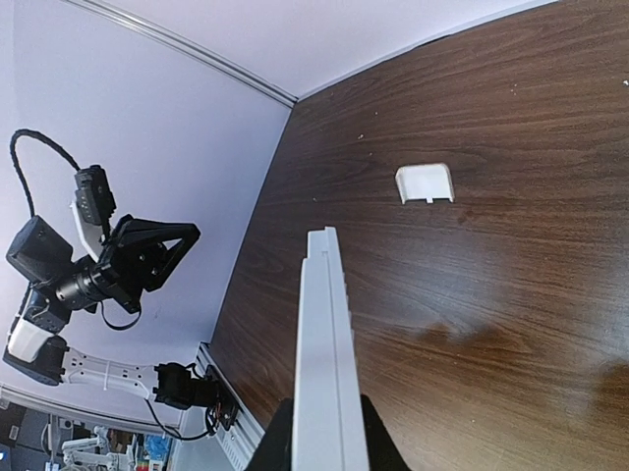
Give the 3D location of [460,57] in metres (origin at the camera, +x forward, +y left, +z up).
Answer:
(0.411, -0.206, 0.258)

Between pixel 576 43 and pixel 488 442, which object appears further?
pixel 576 43

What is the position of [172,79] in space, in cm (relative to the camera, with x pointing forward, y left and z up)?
(74.6, 38.0, 39.9)

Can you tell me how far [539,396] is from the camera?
0.210 m

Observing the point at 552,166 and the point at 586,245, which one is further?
the point at 552,166

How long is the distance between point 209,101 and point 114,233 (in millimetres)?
613

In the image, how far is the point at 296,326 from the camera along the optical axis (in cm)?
51.4

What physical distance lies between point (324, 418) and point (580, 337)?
0.831 ft

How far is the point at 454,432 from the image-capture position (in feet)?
0.840

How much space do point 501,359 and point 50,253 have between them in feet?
1.495

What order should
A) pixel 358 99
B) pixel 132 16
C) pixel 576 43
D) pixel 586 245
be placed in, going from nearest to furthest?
pixel 586 245, pixel 576 43, pixel 358 99, pixel 132 16

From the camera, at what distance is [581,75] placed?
0.250 meters

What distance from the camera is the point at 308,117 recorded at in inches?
30.09

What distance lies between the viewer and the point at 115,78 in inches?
26.10

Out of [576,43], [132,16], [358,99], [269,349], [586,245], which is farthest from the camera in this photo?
[132,16]

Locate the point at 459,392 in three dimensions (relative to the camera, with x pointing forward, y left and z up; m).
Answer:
(0.271, -0.132, -0.149)

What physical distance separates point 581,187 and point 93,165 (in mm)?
449

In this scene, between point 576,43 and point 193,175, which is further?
point 193,175

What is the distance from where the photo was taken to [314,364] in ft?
0.249

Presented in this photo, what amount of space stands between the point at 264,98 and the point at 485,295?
81.0 centimetres

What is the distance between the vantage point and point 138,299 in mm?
302

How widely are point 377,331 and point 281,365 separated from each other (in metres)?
0.211

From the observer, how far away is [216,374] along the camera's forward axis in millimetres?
697
